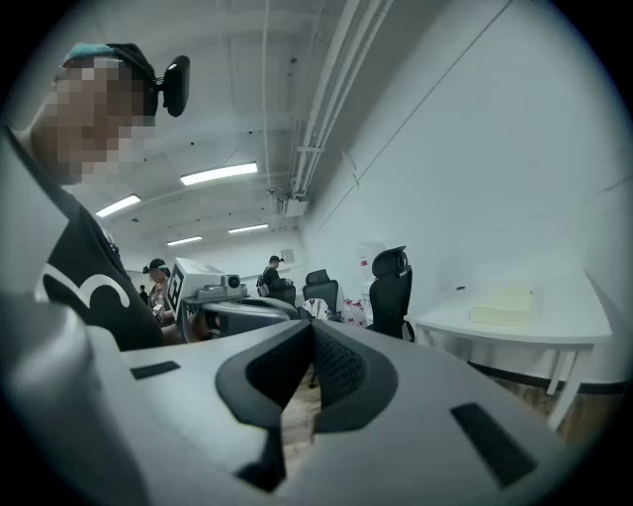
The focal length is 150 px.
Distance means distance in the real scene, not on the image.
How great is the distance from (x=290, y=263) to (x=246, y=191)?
9.250 ft

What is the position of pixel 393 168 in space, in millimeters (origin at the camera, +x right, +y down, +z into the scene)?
(809, -854, 1316)

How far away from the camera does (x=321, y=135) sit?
68.81 inches

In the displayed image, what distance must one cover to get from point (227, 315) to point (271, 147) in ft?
11.69

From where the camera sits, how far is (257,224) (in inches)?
197.36

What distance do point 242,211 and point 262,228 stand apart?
3.238ft

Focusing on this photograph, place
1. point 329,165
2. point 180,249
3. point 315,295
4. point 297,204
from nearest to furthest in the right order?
point 315,295
point 329,165
point 297,204
point 180,249

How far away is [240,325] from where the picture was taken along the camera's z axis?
133mm

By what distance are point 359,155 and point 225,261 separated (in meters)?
5.23

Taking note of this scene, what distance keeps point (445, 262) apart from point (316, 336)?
1.37 m

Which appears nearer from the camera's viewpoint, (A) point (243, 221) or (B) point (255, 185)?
(B) point (255, 185)

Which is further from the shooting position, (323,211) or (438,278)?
(323,211)

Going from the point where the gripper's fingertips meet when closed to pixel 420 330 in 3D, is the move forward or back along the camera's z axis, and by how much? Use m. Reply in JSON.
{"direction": "forward", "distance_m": 0.543}

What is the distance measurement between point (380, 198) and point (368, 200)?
0.736 ft

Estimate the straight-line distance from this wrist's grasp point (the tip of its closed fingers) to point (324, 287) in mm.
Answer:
1764

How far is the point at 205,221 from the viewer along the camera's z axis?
4.20 m

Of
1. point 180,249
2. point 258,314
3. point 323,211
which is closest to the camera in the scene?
point 258,314

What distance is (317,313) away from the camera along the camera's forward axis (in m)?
1.62

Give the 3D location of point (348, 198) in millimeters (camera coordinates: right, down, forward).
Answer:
(537, -839, 2241)

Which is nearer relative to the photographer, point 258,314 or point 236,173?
point 258,314

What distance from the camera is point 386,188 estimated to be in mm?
1478

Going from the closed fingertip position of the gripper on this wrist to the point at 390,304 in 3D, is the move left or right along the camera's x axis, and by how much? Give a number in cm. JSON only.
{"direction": "right", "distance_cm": 50.9}

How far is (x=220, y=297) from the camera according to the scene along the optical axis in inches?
6.71

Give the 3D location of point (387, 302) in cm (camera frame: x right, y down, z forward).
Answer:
(46.6, 33.2, 87.3)

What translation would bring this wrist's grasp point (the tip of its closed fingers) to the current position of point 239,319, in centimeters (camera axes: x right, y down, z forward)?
(-6.8, 1.6, 2.6)

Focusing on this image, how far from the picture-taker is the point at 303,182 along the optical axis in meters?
2.85

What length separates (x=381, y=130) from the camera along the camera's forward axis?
4.234 feet
